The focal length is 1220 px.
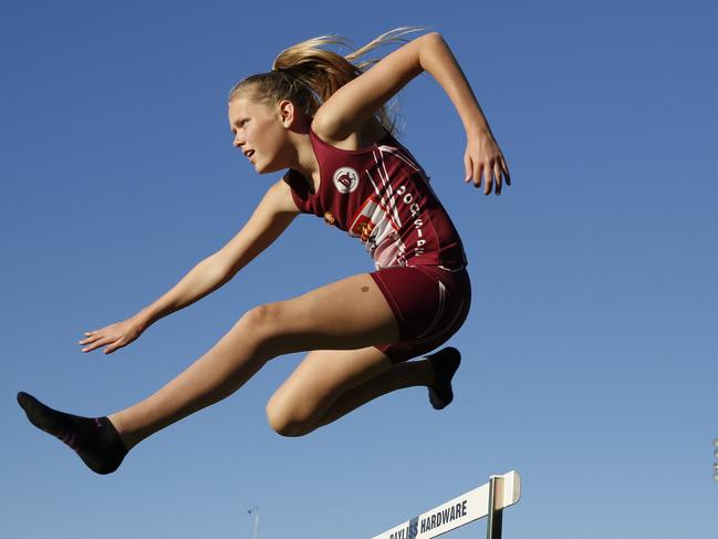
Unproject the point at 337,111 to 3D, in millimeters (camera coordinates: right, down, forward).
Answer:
(-97, -733, 5641)

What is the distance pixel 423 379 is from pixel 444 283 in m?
1.53

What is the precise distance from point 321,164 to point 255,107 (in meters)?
0.47

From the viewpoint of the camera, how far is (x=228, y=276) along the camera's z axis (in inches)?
259

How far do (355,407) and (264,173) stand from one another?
1428mm

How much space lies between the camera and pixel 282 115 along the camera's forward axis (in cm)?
597

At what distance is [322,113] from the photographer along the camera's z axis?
5.72 metres

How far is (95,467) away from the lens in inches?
198

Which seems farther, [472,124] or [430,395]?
[430,395]

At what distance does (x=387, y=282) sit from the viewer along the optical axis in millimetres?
5406

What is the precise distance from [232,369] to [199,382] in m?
0.15

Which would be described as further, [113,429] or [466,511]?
[466,511]

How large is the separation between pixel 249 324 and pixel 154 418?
562mm

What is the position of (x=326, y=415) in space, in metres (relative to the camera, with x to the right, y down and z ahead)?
(-0.17, 0.78, 6.47)

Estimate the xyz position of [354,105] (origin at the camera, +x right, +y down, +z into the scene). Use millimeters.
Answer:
(-20, -753, 5598)

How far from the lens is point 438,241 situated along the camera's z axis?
5.69 m

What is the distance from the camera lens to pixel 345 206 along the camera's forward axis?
5859 mm

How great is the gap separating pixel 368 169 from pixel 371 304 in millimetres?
773

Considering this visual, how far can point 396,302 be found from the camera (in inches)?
212

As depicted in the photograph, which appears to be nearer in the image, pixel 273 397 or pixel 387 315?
pixel 387 315

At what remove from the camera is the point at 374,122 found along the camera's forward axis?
19.5ft
